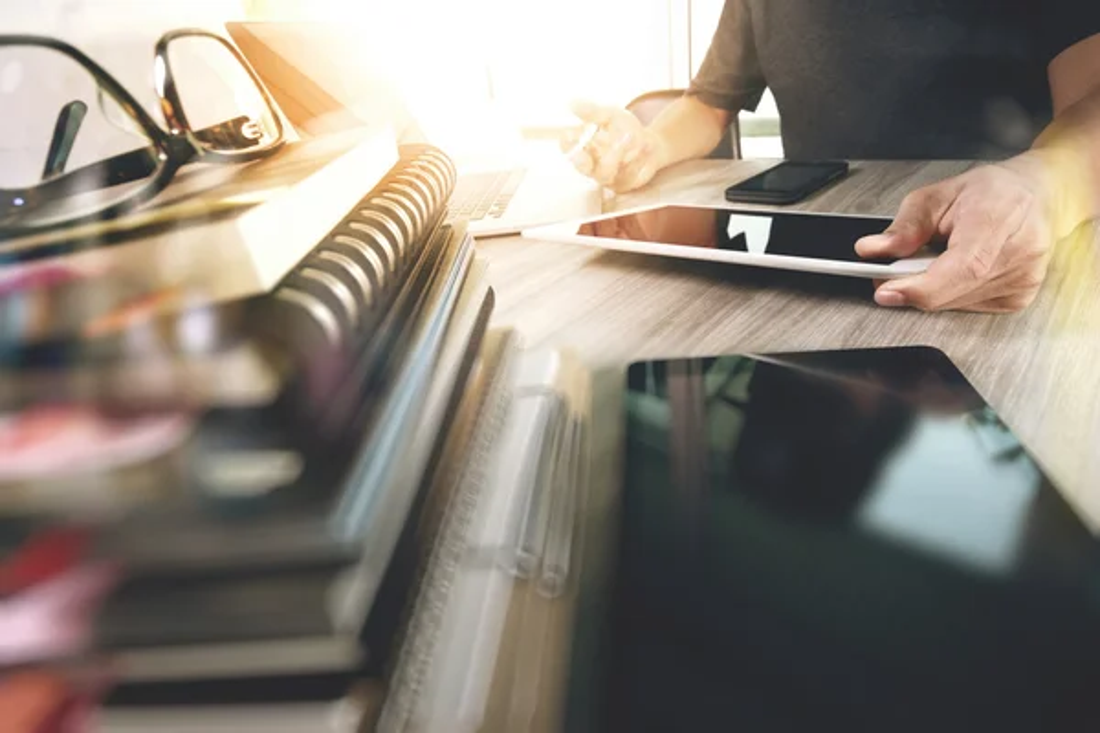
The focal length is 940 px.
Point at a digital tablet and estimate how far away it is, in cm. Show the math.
Pixel: (741, 237)
Edges: (528, 229), (932, 255)
Apparent size = sqrt((932 - 528)^2 + (255 - 229)^2) = 405 px
True size ≈ 23.7 cm
Distance from the camera = focal length * true size / apparent size = 940 * 23.7 / 405 = 55.0 cm
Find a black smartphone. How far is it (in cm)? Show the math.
Pixel: (787, 182)
Edges: (726, 196), (847, 167)
Apparent size = sqrt((847 - 726)^2 + (196 - 167)^2) = 124 px
True size ≈ 9.2 cm
Distance from the camera = focal length * true size / apparent size = 940 * 9.2 / 124 = 69.7 cm
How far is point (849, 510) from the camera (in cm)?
32.1
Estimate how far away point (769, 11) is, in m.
1.014
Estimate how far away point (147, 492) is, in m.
0.243
